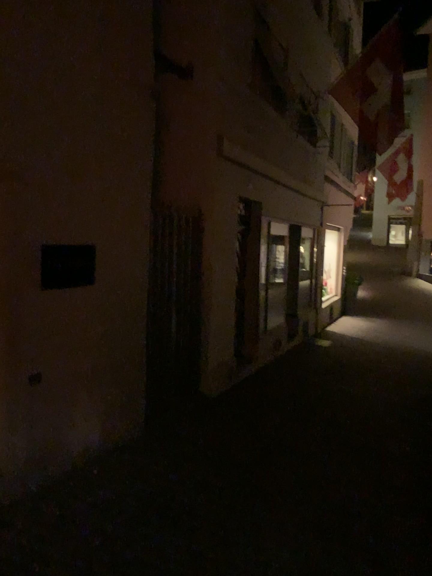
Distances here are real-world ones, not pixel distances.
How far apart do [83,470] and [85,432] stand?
0.32 meters

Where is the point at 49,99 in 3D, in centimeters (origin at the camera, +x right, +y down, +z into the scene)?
(-107, -118, 307)

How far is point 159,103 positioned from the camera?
4.19m

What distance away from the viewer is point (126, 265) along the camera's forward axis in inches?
157

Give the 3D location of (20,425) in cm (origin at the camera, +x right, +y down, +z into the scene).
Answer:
(-128, 94, 313)

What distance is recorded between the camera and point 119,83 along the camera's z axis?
370 centimetres

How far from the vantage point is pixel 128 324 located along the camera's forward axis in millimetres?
4090

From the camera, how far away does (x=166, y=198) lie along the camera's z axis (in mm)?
4594

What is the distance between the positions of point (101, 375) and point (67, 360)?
433 millimetres

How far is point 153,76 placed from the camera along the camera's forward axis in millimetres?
4020

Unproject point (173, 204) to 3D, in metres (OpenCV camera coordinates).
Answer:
(-0.41, -0.76, 4.72)

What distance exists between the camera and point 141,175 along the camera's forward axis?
4.04 metres

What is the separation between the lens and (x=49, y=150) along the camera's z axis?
3.12 meters

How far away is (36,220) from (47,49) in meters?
1.07

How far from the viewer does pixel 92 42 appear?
3379mm
